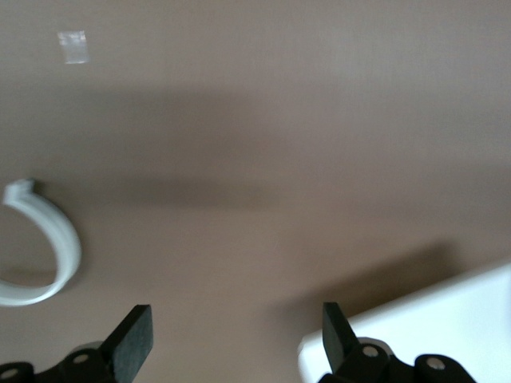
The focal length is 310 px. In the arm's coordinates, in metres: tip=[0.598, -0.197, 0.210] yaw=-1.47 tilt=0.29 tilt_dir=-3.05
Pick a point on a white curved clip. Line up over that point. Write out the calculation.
White curved clip: at (20, 197)
Spot straight below the gripper: (249, 179)
Error right in the picture ≈ -0.267 m
Error up in the picture ≈ -0.011 m
Picture right, in the arm's axes = (cos(yaw), sin(yaw)) = (cos(-1.47), sin(-1.47)) = (0.101, -0.995)
Picture up, in the arm's axes = (-sin(yaw), cos(yaw)) = (0.995, 0.101)
Move = error right · picture right + error up · picture up = -0.267 · (0.101, -0.995) + (-0.011) · (0.995, 0.101) = (-0.038, 0.265) m
New position = tip + move = (0.598, -0.197) + (-0.038, 0.265) = (0.560, 0.068) m
Distance to move = √((-0.038)² + 0.265²) = 0.268 m
Lined up before moving (within 0.02 m)? 0.268 ≥ 0.02, so no
